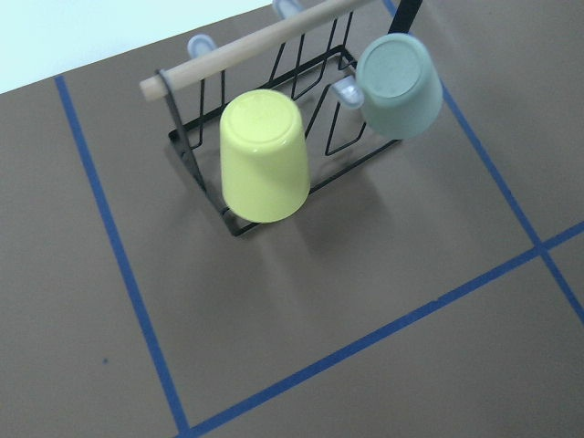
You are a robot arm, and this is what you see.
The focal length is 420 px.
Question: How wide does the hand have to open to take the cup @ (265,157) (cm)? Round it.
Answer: 7 centimeters.

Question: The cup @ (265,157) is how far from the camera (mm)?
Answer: 310 millimeters.

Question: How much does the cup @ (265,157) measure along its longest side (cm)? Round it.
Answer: 11 centimeters.

